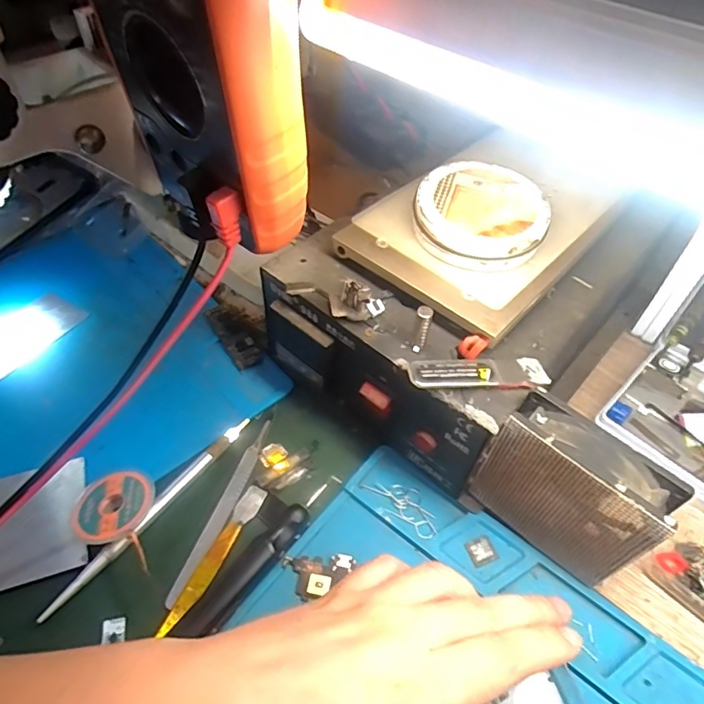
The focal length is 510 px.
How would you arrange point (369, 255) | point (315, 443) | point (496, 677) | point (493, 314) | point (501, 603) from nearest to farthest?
point (496, 677) → point (501, 603) → point (493, 314) → point (369, 255) → point (315, 443)

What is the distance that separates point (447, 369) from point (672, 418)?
0.664ft

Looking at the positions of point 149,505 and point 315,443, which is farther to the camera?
point 315,443

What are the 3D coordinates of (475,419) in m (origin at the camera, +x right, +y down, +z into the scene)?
(0.059, 0.032, 0.244)

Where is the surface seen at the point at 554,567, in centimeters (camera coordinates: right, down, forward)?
(11.0, 11.7, 27.9)

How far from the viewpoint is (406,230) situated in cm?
29.9

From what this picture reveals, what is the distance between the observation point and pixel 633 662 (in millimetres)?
252

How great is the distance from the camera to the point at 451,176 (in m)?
0.30

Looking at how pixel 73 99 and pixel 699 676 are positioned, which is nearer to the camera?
pixel 699 676

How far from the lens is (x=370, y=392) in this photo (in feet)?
0.94

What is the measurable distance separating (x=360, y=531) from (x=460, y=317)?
0.13 metres

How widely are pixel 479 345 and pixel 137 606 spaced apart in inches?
8.63

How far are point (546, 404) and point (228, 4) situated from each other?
21.0 cm

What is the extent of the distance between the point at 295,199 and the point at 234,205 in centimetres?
2.7

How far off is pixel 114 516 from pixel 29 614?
5.8 cm

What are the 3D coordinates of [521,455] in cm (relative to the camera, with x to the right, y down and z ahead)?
(8.3, 5.1, 25.1)

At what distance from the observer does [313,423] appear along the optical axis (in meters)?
0.34

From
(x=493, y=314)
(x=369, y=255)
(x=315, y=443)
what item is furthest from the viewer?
(x=315, y=443)

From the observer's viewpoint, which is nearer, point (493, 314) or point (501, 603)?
point (501, 603)

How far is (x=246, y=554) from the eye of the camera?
10.82 inches

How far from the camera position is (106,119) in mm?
293

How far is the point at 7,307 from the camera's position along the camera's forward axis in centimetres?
39.2

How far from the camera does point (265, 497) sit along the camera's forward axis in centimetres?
30.5
